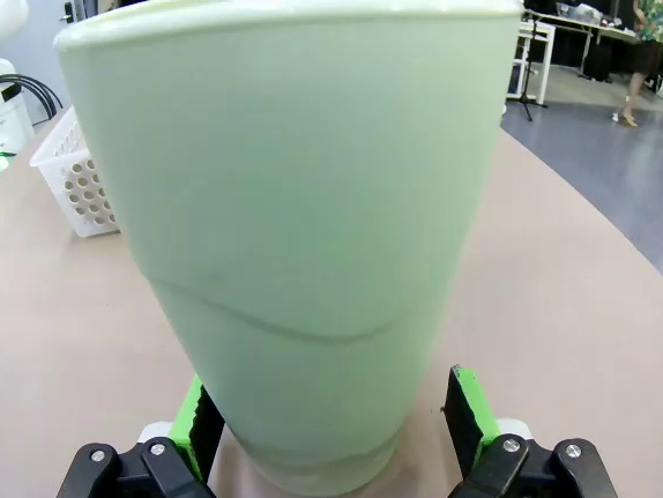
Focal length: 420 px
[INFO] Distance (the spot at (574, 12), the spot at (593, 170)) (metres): 2.64
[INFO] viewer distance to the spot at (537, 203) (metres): 0.30
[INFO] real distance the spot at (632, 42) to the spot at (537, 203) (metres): 5.40
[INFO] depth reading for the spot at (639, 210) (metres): 1.83
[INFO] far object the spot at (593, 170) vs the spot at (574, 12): spot at (574, 12)
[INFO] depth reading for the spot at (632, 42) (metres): 3.64
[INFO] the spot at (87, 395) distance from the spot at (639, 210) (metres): 2.46
